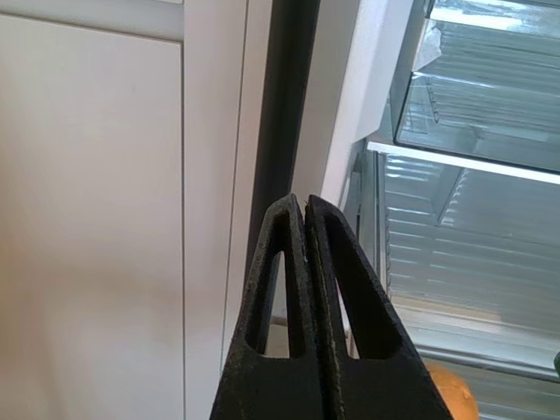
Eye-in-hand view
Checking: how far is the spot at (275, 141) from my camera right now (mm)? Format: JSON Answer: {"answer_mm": 447}
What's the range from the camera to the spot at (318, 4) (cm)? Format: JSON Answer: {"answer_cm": 37.7}
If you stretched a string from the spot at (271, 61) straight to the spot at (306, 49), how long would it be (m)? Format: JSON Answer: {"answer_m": 0.031}
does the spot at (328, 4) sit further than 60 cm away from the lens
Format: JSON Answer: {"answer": false}
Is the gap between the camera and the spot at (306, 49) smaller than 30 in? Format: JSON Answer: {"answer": true}
